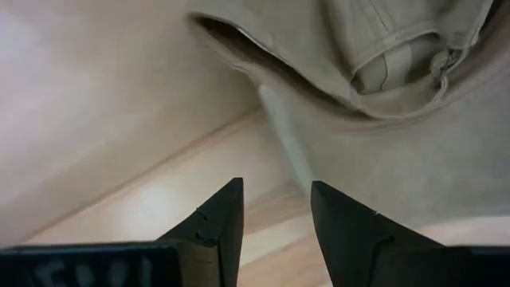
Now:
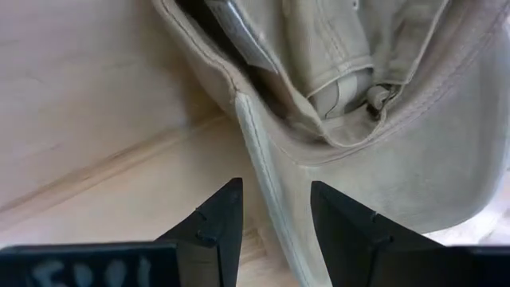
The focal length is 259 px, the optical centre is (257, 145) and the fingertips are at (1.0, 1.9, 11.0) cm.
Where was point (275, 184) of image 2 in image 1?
[301, 164]
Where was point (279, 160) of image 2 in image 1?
[311, 138]
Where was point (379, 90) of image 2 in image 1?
[441, 56]
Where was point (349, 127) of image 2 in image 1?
[406, 97]
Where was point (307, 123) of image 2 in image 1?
[340, 100]
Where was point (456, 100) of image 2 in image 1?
out of view
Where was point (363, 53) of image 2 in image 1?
[418, 20]
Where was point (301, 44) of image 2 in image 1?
[341, 25]
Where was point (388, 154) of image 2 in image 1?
[458, 121]
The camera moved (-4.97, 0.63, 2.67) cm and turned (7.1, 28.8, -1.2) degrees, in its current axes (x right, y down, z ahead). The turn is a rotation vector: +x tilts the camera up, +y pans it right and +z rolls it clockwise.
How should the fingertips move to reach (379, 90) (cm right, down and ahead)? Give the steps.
In image 1: (441, 56)
Lens distortion: small
With the camera's turn undone = (441, 56) rotated by (-7.1, -28.8, 1.2) degrees = (285, 105)
Disparity in x = 285 - 379 = -94 px
Pixels from centre = 285 - 257 = 28 px
Depth = (focal length * move right - pixels from centre * move ahead) / disparity = (259 * (-4.97) - 28 * 2.67) / (-94) = (-1287.23 - 74.76) / (-94) = -1361.99 / (-94) = 14.5 cm
Right of the camera = (x - centre x) * depth / focal length = (379 - 257) * 14.5 / 259 = 6.8 cm
Down from the camera = (y - centre y) * depth / focal length = (90 - 145) * 14.5 / 259 = -3.1 cm
From the fingertips = (right, down, depth) - fingertips = (6.8, -3.1, 14.5) - (1.0, 1.9, 11.0) = (5.8, -5.0, 3.5) cm
If I closed now, would that point be between the fingertips? no
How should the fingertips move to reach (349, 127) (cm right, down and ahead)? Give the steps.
In image 1: (406, 97)
Lens distortion: small
With the camera's turn undone = (406, 97) rotated by (-7.1, -28.8, 1.2) degrees = (262, 136)
Disparity in x = 262 - 349 = -87 px
Pixels from centre = 262 - 257 = 5 px
Depth = (focal length * move right - pixels from centre * move ahead) / disparity = (259 * (-4.97) - 5 * 2.67) / (-87) = (-1287.23 - 13.35) / (-87) = -1300.58 / (-87) = 14.9 cm
Right of the camera = (x - centre x) * depth / focal length = (349 - 257) * 14.9 / 259 = 5.3 cm
Down from the camera = (y - centre y) * depth / focal length = (127 - 145) * 14.9 / 259 = -1.0 cm
From the fingertips = (right, down, depth) - fingertips = (5.3, -1.0, 14.9) - (1.0, 1.9, 11.0) = (4.3, -2.9, 3.9) cm
If I closed now, would that point be between the fingertips? no
